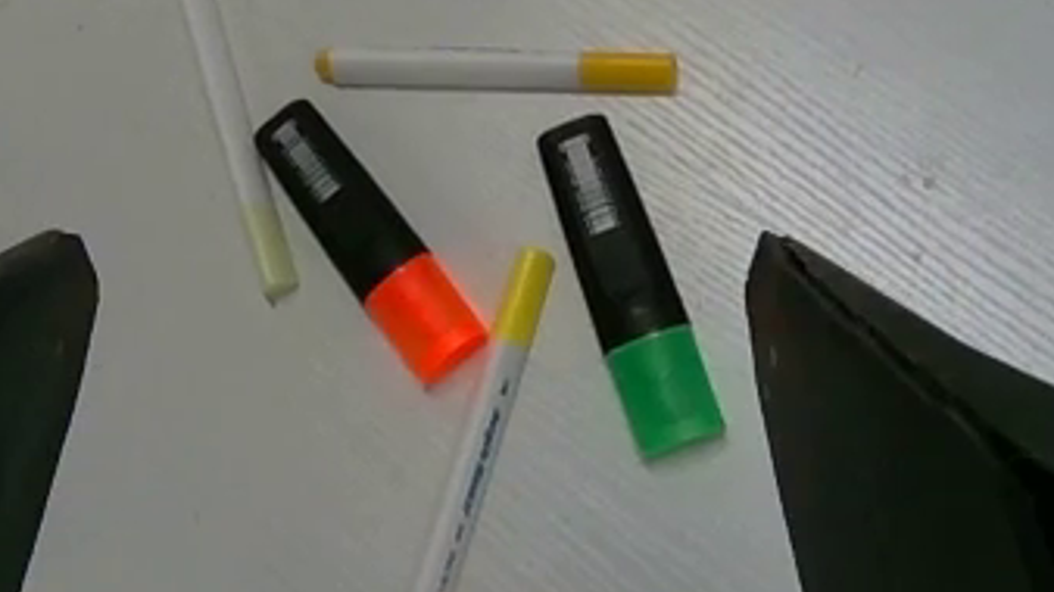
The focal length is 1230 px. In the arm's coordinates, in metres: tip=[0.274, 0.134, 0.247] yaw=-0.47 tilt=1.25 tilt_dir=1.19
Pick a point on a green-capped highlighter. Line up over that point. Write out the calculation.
Green-capped highlighter: pixel (618, 263)
Going straight down, the gripper lands at: (640, 443)
Error right in the image: about -0.004 m
Error up in the image: about 0.052 m
Image right, in the arm's axes = (cos(yaw), sin(yaw)) = (cos(-0.47), sin(-0.47)) = (0.892, -0.453)
Image up, in the arm's axes = (-sin(yaw), cos(yaw)) = (0.453, 0.892)
Move = error right * image right + error up * image up = -0.004 * (0.892, -0.453) + 0.052 * (0.453, 0.892) = (0.020, 0.048) m
Target = tip + move = (0.274, 0.134) + (0.020, 0.048) = (0.294, 0.182) m
Distance to move = sqrt(0.020^2 + 0.048^2) = 0.052 m
Lined up before moving (within 0.02 m)? 0.052 >= 0.02, so no
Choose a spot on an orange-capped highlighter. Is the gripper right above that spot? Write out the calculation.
Orange-capped highlighter: pixel (341, 204)
Going straight down, the gripper lands at: (640, 443)
Error right in the image: about -0.093 m
Error up in the image: about 0.077 m
Image right, in the arm's axes = (cos(yaw), sin(yaw)) = (cos(-0.47), sin(-0.47)) = (0.892, -0.453)
Image up, in the arm's axes = (-sin(yaw), cos(yaw)) = (0.453, 0.892)
Move = error right * image right + error up * image up = -0.093 * (0.892, -0.453) + 0.077 * (0.453, 0.892) = (-0.048, 0.111) m
Target = tip + move = (0.274, 0.134) + (-0.048, 0.111) = (0.226, 0.245) m
Distance to move = sqrt((-0.048)^2 + 0.111^2) = 0.121 m
Lined up (within 0.02 m)? 0.121 >= 0.02, so no
